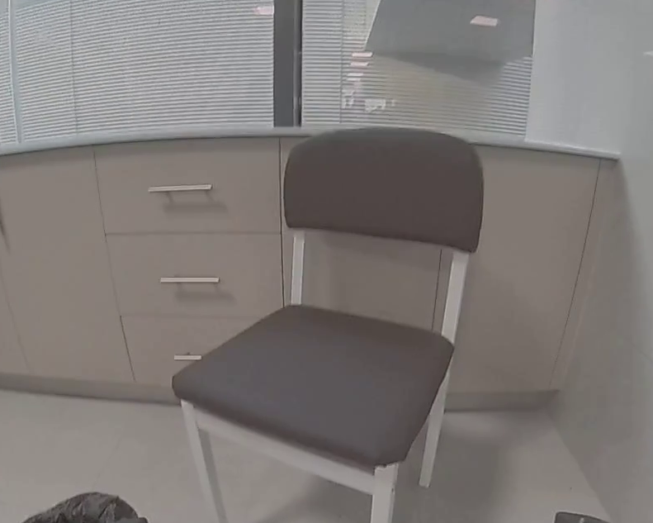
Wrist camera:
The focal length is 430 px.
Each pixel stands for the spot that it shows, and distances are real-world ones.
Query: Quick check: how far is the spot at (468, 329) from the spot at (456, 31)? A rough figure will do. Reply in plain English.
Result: The spot at (456, 31) lies at a distance from the spot at (468, 329) of about 38 inches.
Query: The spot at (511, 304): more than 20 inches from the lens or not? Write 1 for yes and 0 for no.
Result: 1
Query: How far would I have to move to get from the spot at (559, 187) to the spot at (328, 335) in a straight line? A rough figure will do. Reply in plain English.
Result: Measured in 3D, the distance from the spot at (559, 187) to the spot at (328, 335) is 26 inches.
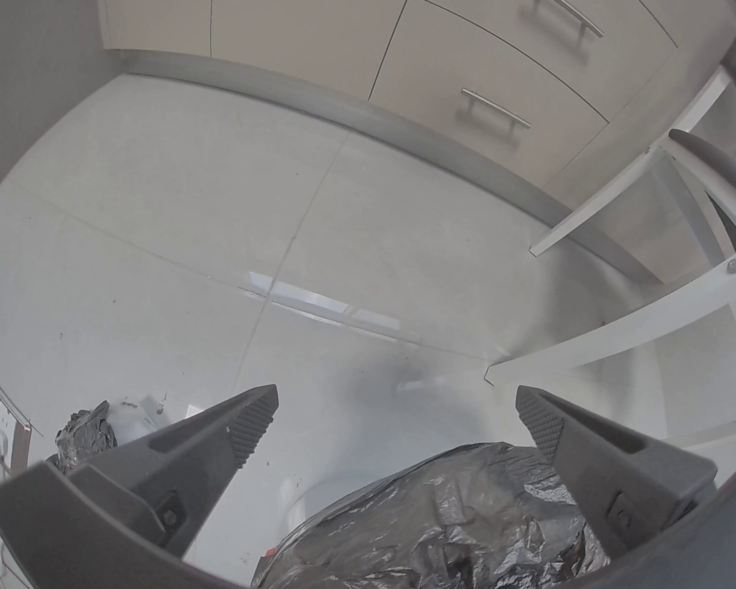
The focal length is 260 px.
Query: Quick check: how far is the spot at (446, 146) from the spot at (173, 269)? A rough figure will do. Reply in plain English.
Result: The spot at (173, 269) lies at a distance from the spot at (446, 146) of about 24 inches.
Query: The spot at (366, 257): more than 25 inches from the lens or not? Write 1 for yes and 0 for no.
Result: 0
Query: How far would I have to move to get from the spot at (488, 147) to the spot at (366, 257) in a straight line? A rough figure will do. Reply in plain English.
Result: Measured in 3D, the distance from the spot at (488, 147) to the spot at (366, 257) is 14 inches.
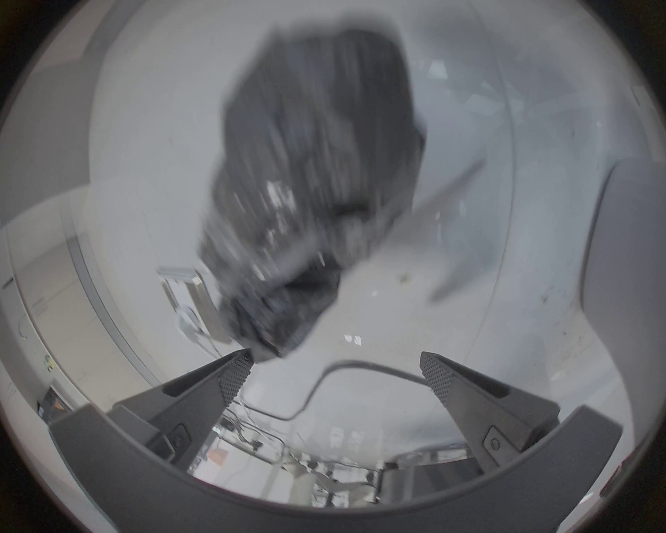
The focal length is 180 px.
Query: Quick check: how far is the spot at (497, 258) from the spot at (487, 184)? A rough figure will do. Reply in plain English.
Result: The spot at (487, 184) lies at a distance from the spot at (497, 258) of about 2 inches.
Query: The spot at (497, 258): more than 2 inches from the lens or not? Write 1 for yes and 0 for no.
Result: 1
